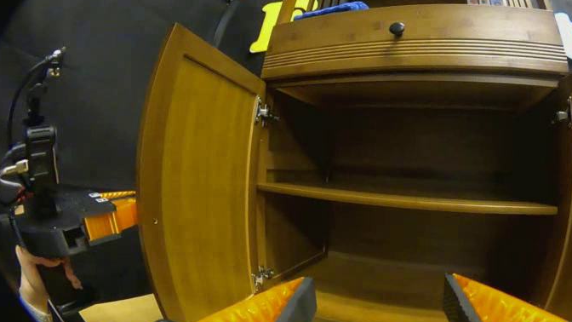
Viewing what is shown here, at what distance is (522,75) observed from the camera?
28.5 centimetres

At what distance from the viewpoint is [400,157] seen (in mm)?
757

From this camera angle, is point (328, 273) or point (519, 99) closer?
point (519, 99)

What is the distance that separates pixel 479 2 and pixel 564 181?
63.7cm

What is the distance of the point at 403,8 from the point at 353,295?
715 mm

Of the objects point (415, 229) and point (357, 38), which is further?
point (415, 229)

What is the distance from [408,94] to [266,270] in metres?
0.536

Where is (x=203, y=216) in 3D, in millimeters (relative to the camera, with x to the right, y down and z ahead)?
(-142, 100, 432)

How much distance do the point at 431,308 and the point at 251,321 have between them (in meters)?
0.550

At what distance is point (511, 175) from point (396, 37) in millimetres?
563

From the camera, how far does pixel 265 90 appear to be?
56.0cm

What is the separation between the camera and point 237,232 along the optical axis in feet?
1.651

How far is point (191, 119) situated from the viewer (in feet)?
1.331

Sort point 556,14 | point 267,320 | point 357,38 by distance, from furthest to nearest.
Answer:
1. point 556,14
2. point 357,38
3. point 267,320

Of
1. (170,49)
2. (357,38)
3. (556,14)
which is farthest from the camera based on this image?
(556,14)

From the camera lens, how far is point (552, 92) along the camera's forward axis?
280mm

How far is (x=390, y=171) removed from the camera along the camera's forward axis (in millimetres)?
770

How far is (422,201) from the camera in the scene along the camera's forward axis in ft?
1.234

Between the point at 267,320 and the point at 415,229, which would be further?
the point at 415,229

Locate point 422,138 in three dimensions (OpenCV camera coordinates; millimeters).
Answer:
(395, -76, 723)

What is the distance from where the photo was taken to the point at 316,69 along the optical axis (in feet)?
1.581

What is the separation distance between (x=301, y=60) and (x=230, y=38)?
2.801 ft

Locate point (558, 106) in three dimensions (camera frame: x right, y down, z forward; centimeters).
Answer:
(42.2, -10.3, 26.4)
